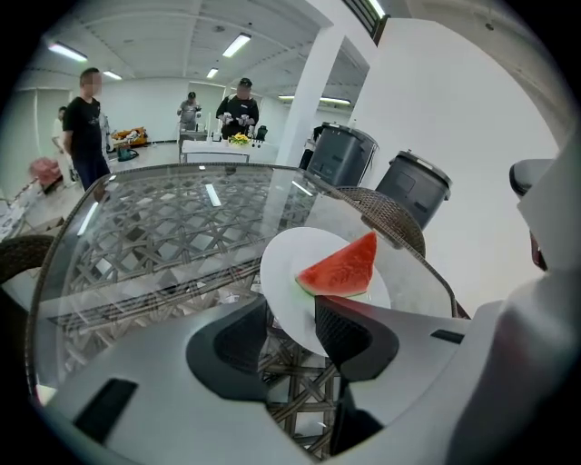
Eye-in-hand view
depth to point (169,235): 13.8 cm
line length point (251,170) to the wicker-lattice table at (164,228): 27.9 cm
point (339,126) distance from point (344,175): 48.2 cm
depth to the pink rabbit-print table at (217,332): Not in this picture
